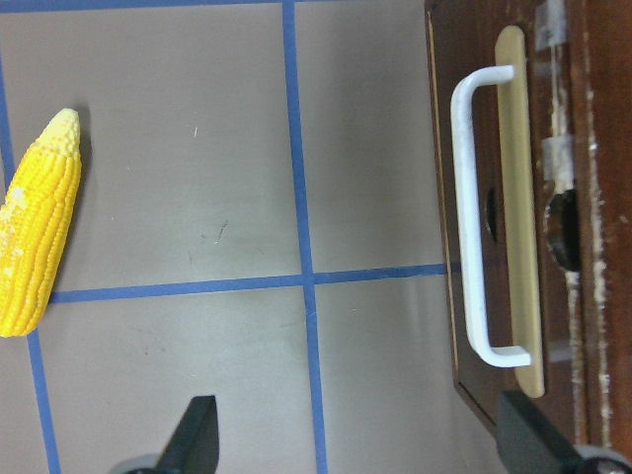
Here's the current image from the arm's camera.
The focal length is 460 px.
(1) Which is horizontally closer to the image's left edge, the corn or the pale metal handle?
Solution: The corn.
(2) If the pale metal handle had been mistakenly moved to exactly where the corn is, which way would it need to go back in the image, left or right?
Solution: Right.
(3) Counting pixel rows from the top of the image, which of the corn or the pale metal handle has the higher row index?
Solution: The pale metal handle.
